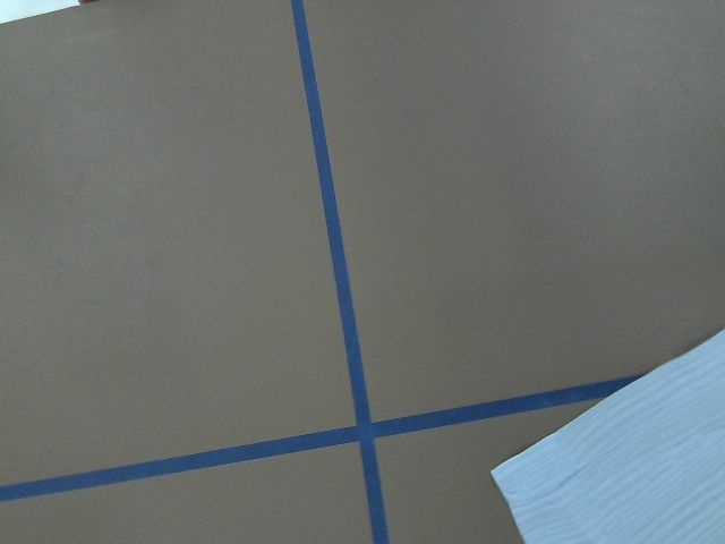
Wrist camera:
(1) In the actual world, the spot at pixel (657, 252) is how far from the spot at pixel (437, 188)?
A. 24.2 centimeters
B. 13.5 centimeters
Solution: B.
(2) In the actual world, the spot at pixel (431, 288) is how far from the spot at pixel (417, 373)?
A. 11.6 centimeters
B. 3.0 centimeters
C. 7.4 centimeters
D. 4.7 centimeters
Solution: D.
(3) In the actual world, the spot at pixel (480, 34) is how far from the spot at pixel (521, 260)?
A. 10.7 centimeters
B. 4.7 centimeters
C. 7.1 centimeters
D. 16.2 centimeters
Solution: D.
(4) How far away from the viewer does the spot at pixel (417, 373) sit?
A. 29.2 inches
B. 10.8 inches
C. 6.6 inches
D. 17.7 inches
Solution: B.
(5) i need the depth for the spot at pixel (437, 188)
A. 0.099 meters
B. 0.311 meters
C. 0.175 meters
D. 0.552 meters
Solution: B.
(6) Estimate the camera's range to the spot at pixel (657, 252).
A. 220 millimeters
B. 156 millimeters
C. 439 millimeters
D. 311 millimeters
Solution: D.
